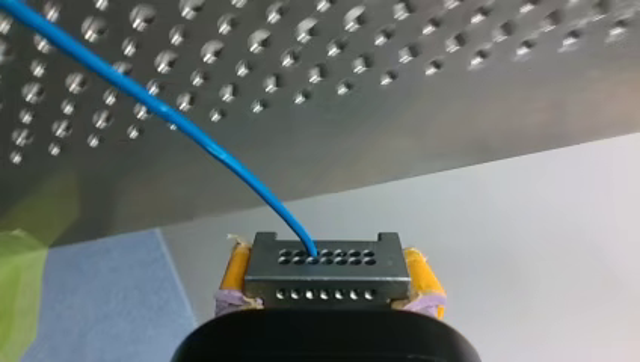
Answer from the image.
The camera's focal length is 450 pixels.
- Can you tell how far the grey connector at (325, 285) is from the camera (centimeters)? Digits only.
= 11.1
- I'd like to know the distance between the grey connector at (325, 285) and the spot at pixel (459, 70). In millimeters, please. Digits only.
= 134
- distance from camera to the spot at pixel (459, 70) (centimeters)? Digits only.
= 20.2
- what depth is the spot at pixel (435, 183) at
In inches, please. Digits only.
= 15.9
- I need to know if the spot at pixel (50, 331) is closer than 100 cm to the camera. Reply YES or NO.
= YES
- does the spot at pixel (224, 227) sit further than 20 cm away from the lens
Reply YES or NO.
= YES
